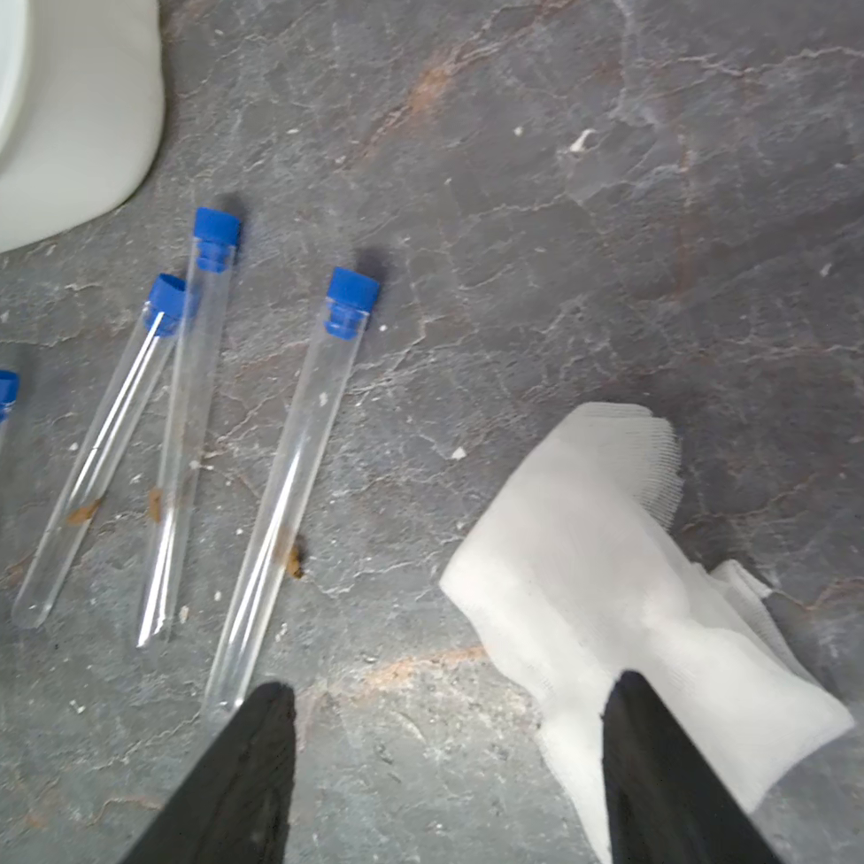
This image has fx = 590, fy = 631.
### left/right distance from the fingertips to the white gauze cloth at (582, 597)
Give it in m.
Probably 0.034 meters right.

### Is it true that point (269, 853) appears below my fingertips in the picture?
Yes.

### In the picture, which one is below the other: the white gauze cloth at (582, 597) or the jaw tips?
The jaw tips appear below the white gauze cloth at (582, 597) in the picture.

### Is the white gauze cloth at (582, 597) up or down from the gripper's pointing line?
Move down.

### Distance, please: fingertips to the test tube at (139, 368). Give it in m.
My estimate: 0.206 meters.

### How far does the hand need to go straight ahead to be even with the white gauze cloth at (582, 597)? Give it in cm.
4.9 centimeters ahead.

